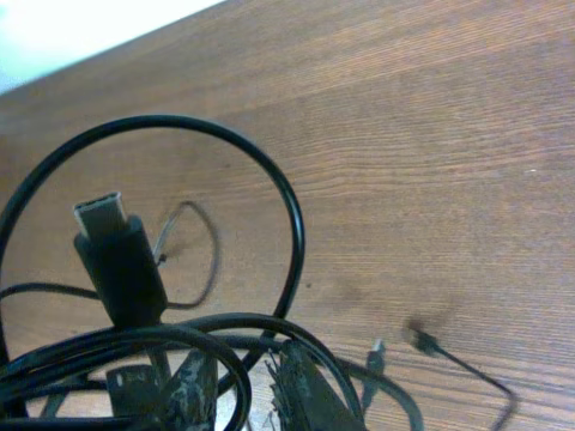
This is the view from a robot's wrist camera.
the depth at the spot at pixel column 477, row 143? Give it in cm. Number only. 32.3
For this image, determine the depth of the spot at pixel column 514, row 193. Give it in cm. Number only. 30.6
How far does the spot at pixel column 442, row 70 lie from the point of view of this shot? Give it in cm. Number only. 34.3
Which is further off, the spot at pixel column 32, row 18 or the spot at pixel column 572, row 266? spot at pixel column 32, row 18
